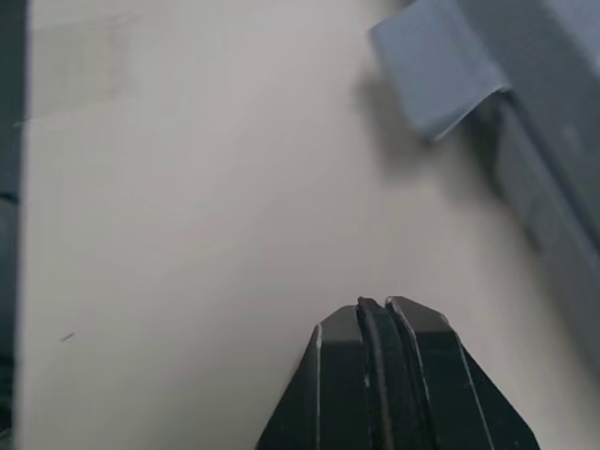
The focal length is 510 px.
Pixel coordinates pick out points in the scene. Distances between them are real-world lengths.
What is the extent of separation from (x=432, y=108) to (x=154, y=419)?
0.083 meters

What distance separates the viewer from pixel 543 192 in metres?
0.096

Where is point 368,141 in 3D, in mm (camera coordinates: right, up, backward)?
(17, 21, -132)

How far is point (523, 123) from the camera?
0.330 ft

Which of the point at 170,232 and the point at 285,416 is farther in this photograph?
the point at 170,232

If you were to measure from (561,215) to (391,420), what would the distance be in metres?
0.054

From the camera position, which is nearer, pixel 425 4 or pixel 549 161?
pixel 549 161

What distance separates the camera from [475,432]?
0.192 feet

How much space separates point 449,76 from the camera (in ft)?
0.360

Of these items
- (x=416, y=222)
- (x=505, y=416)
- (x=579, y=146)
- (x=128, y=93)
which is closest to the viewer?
(x=505, y=416)

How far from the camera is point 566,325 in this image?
9.4 cm

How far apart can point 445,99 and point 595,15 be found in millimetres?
34

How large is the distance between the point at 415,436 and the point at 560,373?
44 millimetres

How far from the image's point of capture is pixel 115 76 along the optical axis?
0.175 metres

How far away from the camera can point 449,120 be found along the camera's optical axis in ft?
0.352

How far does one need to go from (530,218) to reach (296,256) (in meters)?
0.050

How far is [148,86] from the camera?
0.554ft

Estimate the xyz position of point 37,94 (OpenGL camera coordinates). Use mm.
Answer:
(-82, 41, -175)

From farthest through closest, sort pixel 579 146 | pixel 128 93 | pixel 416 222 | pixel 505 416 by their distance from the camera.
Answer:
pixel 128 93 > pixel 416 222 > pixel 579 146 > pixel 505 416

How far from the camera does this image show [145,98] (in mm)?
165

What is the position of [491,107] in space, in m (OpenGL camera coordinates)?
(0.042, 0.026, -0.112)
